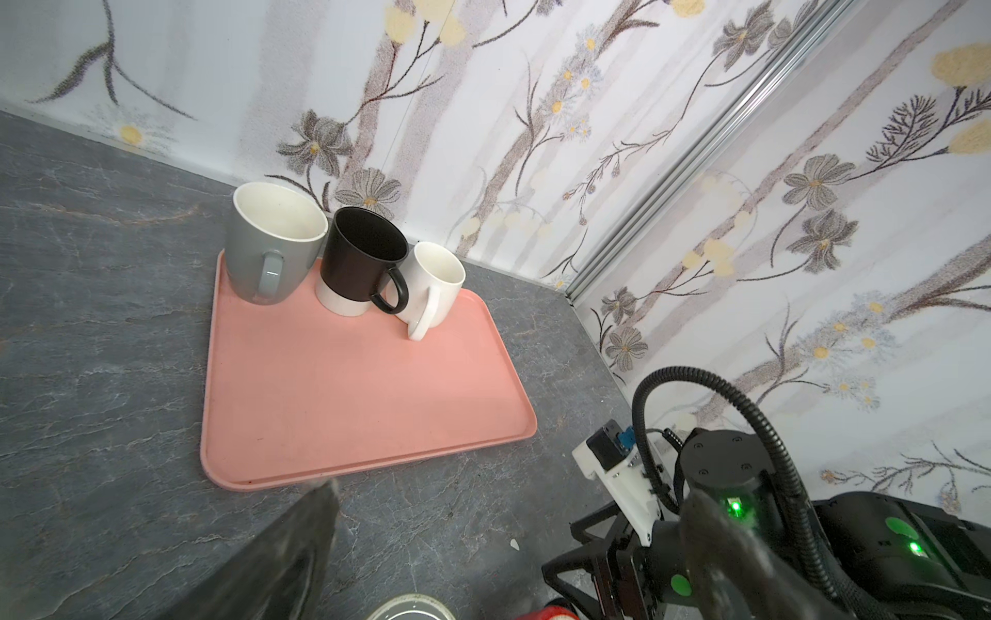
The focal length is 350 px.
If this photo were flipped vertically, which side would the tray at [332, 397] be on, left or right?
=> left
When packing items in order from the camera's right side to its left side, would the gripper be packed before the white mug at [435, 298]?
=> yes
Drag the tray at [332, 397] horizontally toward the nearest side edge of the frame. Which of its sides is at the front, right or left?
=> left
